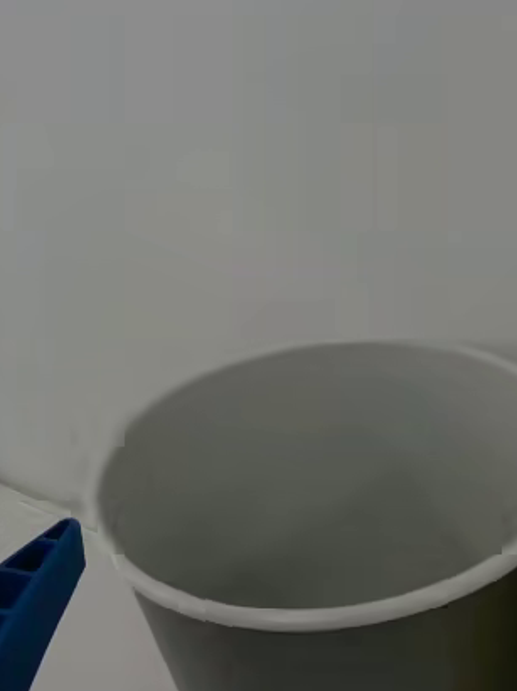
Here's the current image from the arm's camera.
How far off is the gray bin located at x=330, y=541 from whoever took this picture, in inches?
Roughly 15.5 in.
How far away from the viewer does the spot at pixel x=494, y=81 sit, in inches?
Estimated at 11.6 in.
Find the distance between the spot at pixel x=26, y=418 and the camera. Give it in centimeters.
Depth: 63.8 cm.
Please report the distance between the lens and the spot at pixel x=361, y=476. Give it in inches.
The camera is 15.1 in from the spot at pixel x=361, y=476.
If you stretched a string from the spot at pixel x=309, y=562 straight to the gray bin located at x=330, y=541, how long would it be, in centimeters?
Somewhere around 1.8 cm.
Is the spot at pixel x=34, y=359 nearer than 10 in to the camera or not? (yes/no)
No.
